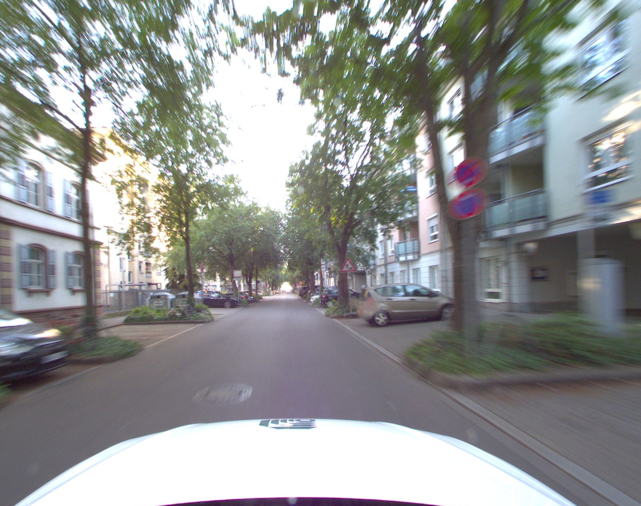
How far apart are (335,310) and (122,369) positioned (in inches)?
504

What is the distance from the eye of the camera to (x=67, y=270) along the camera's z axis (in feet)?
51.7

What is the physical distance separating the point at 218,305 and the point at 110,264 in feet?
47.8

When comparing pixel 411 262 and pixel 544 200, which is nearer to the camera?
pixel 544 200

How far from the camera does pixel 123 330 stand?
14589mm

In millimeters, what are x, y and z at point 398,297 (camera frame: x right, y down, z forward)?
(2873, 1738, 13366)

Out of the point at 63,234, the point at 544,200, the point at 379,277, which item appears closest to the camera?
the point at 544,200

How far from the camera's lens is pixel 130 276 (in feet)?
135

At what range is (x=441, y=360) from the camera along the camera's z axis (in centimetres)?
562

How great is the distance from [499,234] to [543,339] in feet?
30.3

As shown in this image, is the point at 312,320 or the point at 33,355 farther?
the point at 312,320

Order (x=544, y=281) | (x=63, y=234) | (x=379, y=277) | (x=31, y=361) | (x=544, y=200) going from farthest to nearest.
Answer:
1. (x=379, y=277)
2. (x=63, y=234)
3. (x=544, y=281)
4. (x=544, y=200)
5. (x=31, y=361)

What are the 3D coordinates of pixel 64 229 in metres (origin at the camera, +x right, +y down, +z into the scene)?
(-12.72, -1.16, 15.91)

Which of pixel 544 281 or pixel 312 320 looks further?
pixel 312 320

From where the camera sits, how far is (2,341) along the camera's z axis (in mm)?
5235

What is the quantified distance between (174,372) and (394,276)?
26.1m

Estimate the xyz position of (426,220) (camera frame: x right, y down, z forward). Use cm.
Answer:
(655, -192, 2312)

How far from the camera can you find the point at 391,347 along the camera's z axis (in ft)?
28.8

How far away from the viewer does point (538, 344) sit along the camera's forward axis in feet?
18.4

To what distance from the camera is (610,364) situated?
5.46 meters

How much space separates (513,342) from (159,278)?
169 feet

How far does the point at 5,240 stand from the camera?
12127mm

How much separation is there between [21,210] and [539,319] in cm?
1783
